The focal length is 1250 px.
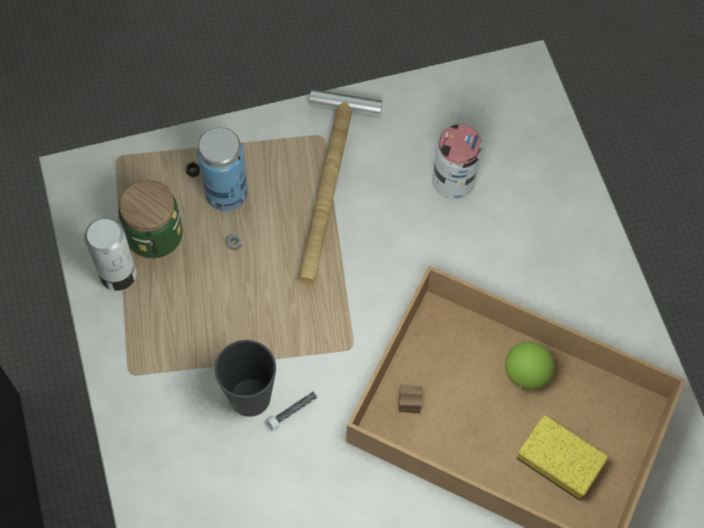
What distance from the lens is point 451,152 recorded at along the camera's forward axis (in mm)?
1772

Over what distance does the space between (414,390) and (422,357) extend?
0.068 meters

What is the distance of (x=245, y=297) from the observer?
179.9 cm

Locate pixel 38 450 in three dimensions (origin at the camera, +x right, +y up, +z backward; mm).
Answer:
(-665, -395, -2652)

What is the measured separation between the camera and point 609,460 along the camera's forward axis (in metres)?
1.701

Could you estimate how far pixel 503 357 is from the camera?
1763 mm

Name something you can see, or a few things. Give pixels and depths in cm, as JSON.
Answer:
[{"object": "jar", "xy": [150, 219], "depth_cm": 174.0}]

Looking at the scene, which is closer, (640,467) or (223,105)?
(640,467)

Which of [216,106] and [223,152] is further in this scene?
[216,106]

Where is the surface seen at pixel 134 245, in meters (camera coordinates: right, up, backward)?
(-0.312, 0.027, -1.793)

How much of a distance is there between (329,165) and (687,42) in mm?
1590

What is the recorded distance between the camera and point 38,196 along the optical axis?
291.3 cm

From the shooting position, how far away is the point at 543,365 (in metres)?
1.691

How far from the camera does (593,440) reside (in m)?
1.713

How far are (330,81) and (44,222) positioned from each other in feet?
2.513

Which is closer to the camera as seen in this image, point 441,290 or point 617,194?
point 441,290

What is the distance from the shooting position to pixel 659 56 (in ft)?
10.206

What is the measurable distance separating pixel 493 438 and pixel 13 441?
1155mm
